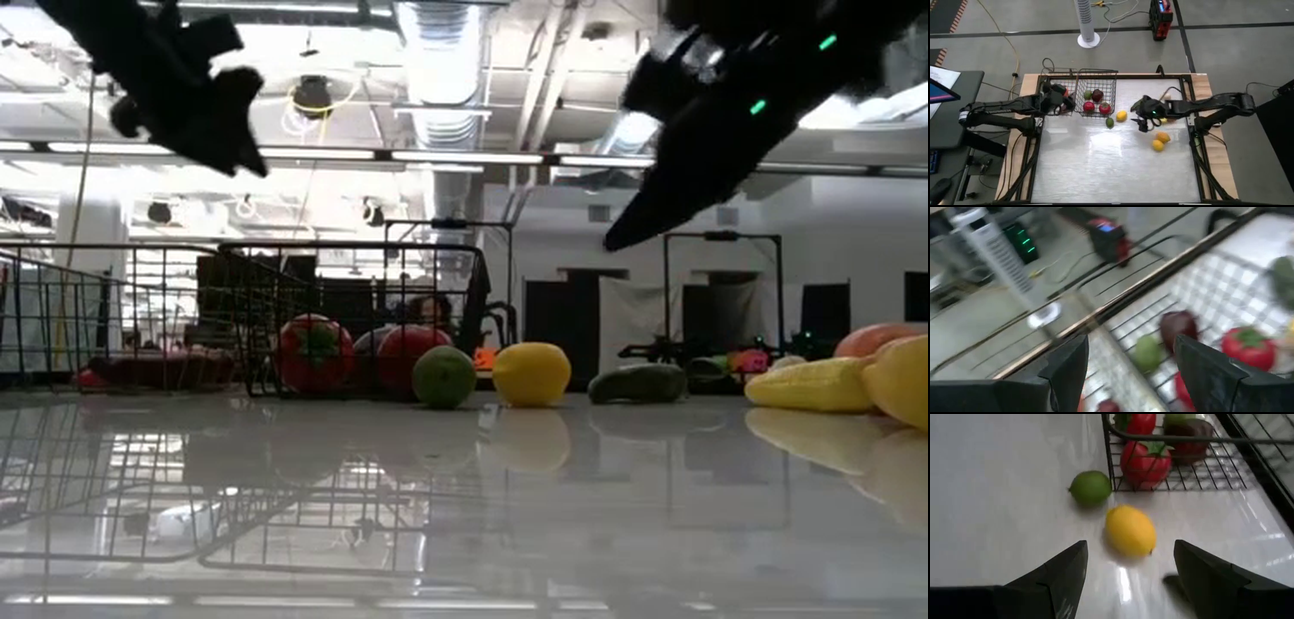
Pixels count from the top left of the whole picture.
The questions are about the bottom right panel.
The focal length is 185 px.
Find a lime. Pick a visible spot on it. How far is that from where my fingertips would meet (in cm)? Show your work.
Where the fingertips would meet: at (1132, 549), depth ~ 10.9 cm
Lime: at (1090, 488), depth ~ 23.5 cm
Ahead = object depth - fingertip depth = 23.5 - 10.9 = 12.6 cm
Right of the fingertips ~ -4.1 cm
Down from the fingertips ~ -5.5 cm
Total distance = sqrt(ahead**2 + right**2 + down**2) = sqrt(12.6**2 + (-4.1)**2 + (-5.5)**2) = 14.3 cm
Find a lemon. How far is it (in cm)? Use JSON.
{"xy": [1129, 530], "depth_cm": 20.7}
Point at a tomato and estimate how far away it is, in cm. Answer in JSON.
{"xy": [1146, 462], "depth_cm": 24.1}
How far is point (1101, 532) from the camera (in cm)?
25.1
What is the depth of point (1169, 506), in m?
0.285
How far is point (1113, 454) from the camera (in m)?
0.315
